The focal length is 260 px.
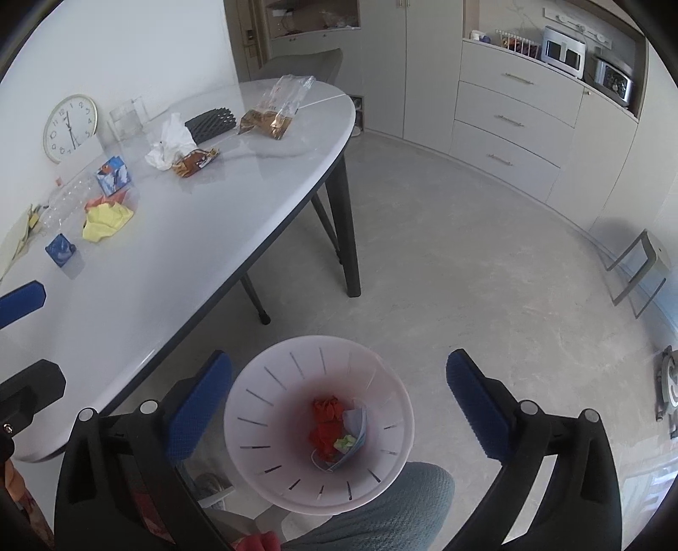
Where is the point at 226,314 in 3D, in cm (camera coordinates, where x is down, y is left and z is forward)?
(14.3, 46.9, 101.6)

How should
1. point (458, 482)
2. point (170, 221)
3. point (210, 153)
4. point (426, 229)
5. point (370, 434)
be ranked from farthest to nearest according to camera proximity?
point (426, 229), point (458, 482), point (370, 434), point (210, 153), point (170, 221)

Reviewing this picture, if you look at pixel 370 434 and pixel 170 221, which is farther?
pixel 370 434

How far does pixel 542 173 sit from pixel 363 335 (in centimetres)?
150.4

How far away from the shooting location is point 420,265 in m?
1.105

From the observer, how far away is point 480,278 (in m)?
1.042

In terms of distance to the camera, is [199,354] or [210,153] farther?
[199,354]

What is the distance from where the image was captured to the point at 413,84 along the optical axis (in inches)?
54.88

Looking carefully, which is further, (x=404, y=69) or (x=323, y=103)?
(x=404, y=69)

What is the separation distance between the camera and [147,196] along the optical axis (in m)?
0.242

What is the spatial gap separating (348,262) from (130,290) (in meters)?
0.729

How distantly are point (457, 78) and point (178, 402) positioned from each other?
1.891 m

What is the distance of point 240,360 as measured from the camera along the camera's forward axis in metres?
0.894

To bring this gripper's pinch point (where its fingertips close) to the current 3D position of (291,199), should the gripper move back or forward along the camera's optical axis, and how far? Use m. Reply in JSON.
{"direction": "forward", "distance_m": 0.073}

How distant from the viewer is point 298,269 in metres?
1.132

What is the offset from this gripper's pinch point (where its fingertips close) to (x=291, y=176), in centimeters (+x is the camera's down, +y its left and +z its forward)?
(-13.1, 4.4, 9.4)

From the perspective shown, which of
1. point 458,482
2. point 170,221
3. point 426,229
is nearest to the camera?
point 170,221

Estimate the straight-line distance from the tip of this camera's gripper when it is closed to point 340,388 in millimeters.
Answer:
388

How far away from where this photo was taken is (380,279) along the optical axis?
1.074 metres

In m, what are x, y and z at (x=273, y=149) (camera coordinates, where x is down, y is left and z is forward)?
(-0.148, 0.074, 0.265)

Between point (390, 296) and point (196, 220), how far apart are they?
895mm

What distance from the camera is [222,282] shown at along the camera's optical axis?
0.527 feet

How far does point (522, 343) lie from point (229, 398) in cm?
104.6

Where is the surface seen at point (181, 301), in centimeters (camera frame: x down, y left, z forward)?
(1.4, 10.2, 14.8)

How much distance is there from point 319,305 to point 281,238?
44.1 centimetres

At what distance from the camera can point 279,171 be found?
0.231 m

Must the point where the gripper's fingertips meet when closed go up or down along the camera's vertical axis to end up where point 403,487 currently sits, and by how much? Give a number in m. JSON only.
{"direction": "down", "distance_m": 0.267}
